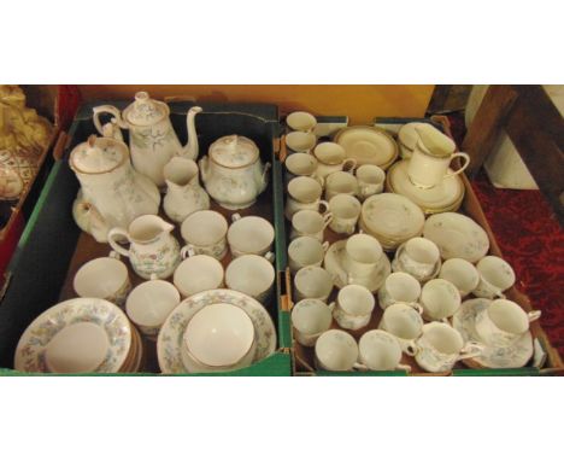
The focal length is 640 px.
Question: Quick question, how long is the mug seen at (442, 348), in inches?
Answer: It's 3.8 inches long.

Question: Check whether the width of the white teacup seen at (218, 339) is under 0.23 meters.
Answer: yes

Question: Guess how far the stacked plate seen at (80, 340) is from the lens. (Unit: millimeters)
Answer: Approximately 862 millimeters.

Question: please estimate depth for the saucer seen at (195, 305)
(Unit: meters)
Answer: That's 0.889 meters.

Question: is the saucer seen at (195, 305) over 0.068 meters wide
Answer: yes

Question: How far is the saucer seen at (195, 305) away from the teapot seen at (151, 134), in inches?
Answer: Roughly 10.7 inches.

